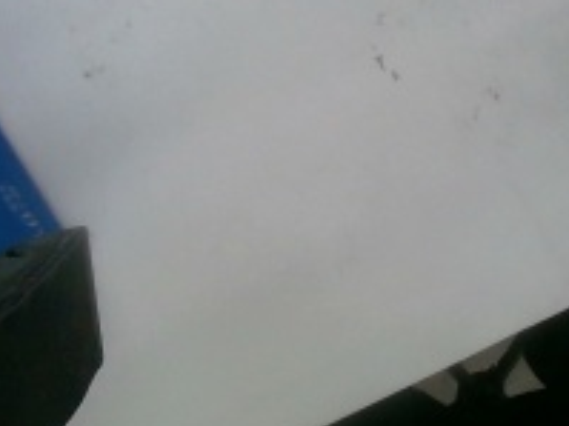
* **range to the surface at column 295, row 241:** 32.3 centimetres
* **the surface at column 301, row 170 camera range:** 31.6 centimetres
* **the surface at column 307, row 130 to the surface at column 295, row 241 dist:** 5.8 centimetres
